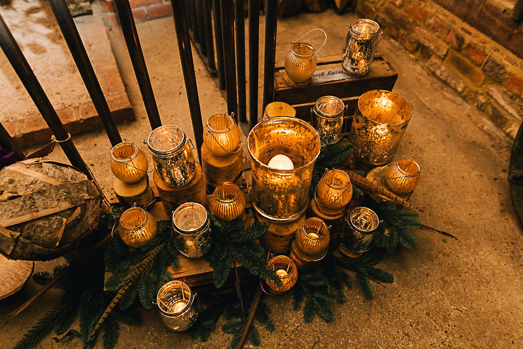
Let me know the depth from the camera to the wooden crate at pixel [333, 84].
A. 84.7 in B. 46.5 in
B

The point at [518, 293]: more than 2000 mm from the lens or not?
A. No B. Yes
A

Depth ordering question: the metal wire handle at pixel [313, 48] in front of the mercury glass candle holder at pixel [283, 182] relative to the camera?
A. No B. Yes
A

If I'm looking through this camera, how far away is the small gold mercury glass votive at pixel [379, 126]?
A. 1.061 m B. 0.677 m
A

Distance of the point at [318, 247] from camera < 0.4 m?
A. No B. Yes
A

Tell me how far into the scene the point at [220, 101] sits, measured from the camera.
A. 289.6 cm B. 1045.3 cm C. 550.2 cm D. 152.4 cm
D

